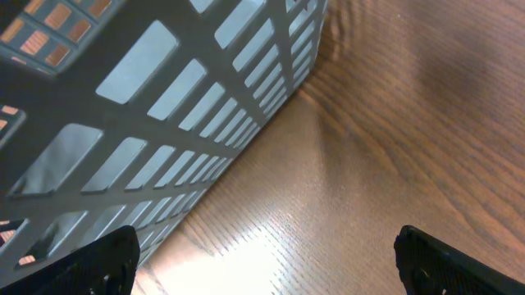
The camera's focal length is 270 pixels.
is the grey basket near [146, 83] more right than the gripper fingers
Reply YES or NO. NO.
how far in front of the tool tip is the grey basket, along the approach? Around 1.2 centimetres.
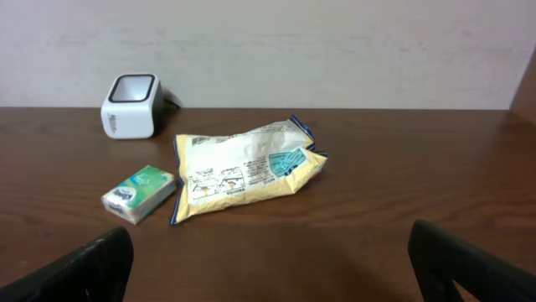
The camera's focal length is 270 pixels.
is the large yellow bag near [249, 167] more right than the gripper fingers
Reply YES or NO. NO.
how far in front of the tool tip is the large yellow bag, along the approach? Around 22.1 centimetres.
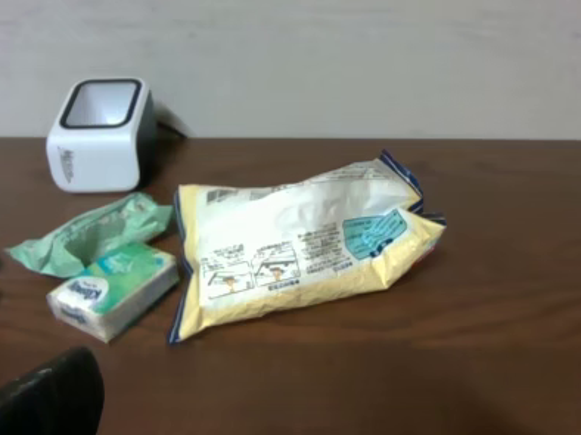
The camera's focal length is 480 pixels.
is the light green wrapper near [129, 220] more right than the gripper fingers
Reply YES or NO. NO.
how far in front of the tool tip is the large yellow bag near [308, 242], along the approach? Around 22.1 centimetres.
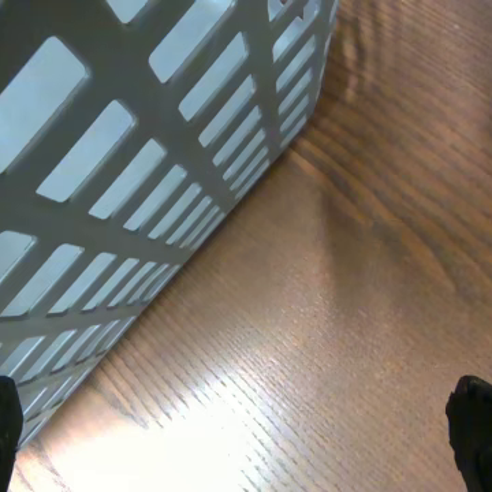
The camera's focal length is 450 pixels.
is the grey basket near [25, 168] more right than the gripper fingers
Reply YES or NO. NO.
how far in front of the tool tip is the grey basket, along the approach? Around 1.0 centimetres.
